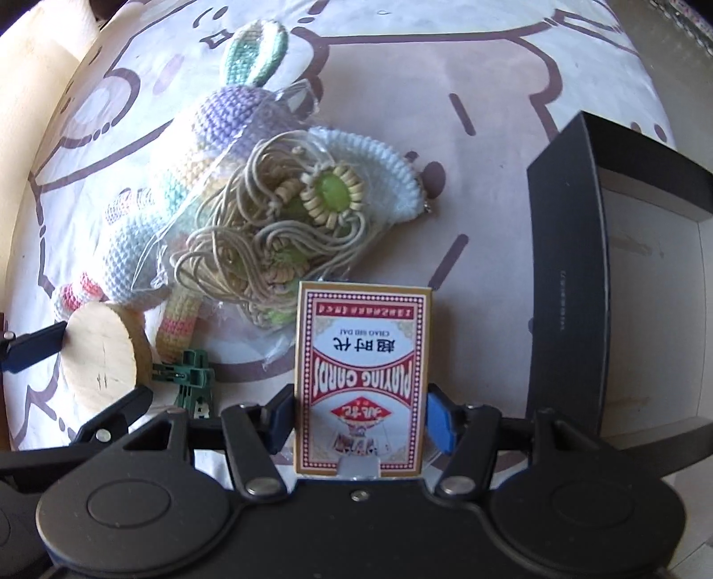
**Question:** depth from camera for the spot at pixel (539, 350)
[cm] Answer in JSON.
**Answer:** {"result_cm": 16.2}

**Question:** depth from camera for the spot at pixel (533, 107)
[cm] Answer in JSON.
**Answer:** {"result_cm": 17.8}

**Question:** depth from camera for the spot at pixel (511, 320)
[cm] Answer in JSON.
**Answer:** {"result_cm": 17.2}

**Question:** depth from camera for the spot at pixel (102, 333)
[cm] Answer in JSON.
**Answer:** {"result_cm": 13.7}

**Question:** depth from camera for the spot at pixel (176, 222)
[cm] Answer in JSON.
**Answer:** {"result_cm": 13.5}

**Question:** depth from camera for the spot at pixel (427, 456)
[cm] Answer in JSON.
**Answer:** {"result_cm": 15.3}

